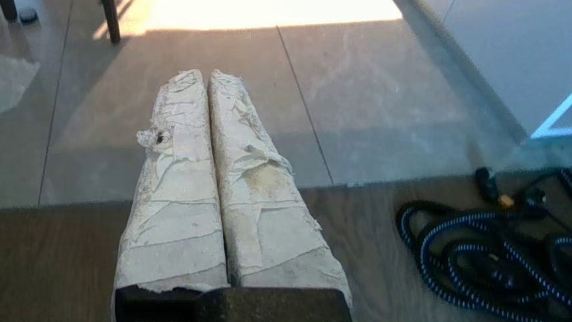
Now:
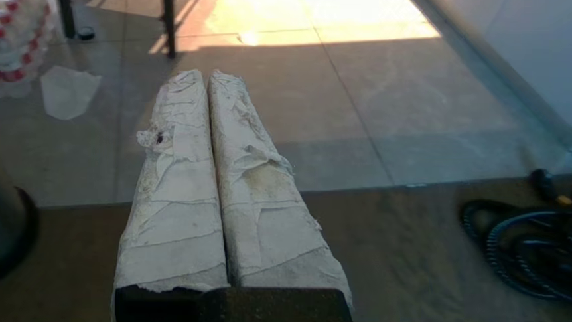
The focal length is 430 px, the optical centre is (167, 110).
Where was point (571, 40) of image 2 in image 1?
[524, 30]
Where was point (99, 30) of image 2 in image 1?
[43, 12]
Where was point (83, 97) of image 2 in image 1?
[19, 87]
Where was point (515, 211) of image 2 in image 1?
[454, 213]
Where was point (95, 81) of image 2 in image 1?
[33, 70]
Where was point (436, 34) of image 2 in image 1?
[397, 15]
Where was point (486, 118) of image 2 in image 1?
[438, 109]
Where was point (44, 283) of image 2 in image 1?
out of view
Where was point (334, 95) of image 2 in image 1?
[282, 84]
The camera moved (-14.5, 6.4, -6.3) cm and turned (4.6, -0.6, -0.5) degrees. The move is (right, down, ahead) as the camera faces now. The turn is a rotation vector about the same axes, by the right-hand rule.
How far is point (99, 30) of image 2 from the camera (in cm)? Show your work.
Same point in image 1: (43, 12)
Lens distortion: small
Corrected for the turn = (43, 12) rotated by (-4.6, 0.6, 0.5) degrees = (50, 47)
Parallax in x = 50 − 99 = -49 px
Pixels from centre = 50 − 167 = -117 px
Depth = (focal length × move right − pixels from centre × move ahead) / parallax = (430 × (-14.5) − (-117) × (-6.3)) / (-49) = (-6235 − 737.1) / (-49) = -6972.1 / (-49) = 142.3 cm
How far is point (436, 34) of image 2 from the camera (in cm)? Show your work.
Same point in image 1: (397, 15)
Lens distortion: small
Corrected for the turn = (397, 15) rotated by (-4.6, 0.6, 0.5) degrees = (400, 52)
Parallax in x = 400 − 436 = -36 px
Pixels from centre = 400 − 167 = 233 px
Depth = (focal length × move right − pixels from centre × move ahead) / parallax = (430 × (-14.5) − 233 × (-6.3)) / (-36) = (-6235 − (-1467.9)) / (-36) = -4767.1 / (-36) = 132.4 cm
